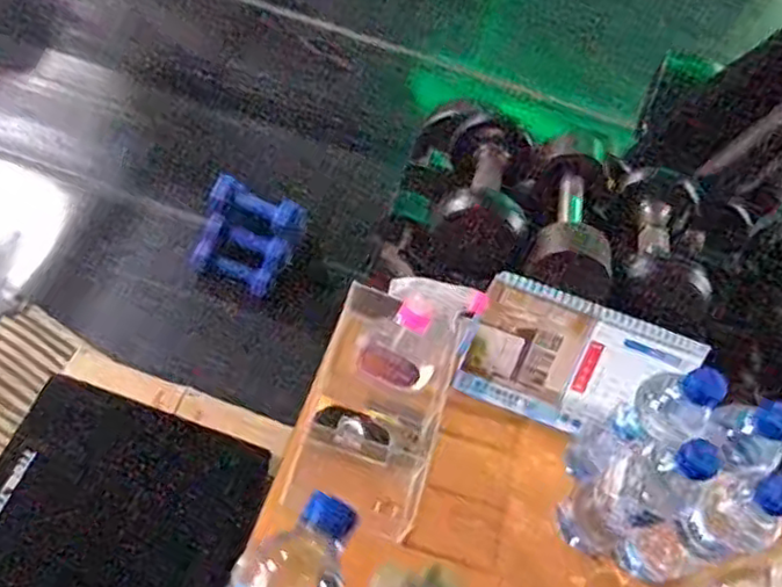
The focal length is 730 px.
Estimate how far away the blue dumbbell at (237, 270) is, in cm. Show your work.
Endpoints: (194, 249), (269, 289)
Real span ≈ 22.2 cm
Span in the image = √((269 - 194)² + (289 - 249)²) = 85 px
Distance from the camera = focal length · real span / span in the image = 730 · 22.2 / 85 = 190.7 cm
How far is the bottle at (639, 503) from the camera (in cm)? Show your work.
Endpoints: (561, 536), (717, 446)
Real span ≈ 16.8 cm
Span in the image = √((717 - 561)² + (536 - 446)²) = 180 px
Distance from the camera = focal length · real span / span in the image = 730 · 16.8 / 180 = 68.1 cm
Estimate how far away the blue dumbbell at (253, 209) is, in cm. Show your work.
Endpoints: (210, 189), (306, 226)
Real span ≈ 26.0 cm
Span in the image = √((306 - 210)² + (226 - 189)²) = 103 px
Distance from the camera = focal length · real span / span in the image = 730 · 26.0 / 103 = 184.3 cm
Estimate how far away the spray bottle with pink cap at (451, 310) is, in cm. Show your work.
Endpoints: (391, 279), (465, 356)
Real span ≈ 11.0 cm
Span in the image = √((465 - 391)² + (356 - 279)²) = 107 px
Distance from the camera = focal length · real span / span in the image = 730 · 11.0 / 107 = 75.0 cm
